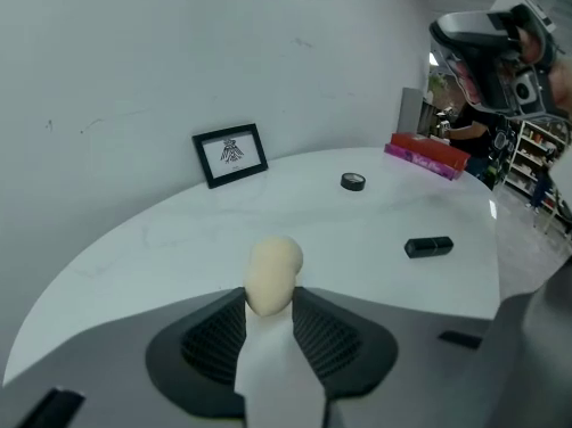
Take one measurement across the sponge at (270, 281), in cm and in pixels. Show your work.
True span: about 5.8 cm
Edge pixels: (262, 315), (282, 236)
Span in pixels = sqrt((282 - 262)^2 + (315 - 236)^2) = 81 px
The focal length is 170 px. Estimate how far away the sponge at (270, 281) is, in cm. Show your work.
Depth = focal length * true span / span in pixels = 170 * 5.8 / 81 = 12.2 cm
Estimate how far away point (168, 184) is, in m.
0.339
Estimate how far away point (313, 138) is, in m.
0.528
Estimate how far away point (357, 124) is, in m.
0.640
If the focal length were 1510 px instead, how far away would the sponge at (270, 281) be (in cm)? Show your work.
Depth = focal length * true span / span in pixels = 1510 * 5.8 / 81 = 108.1 cm
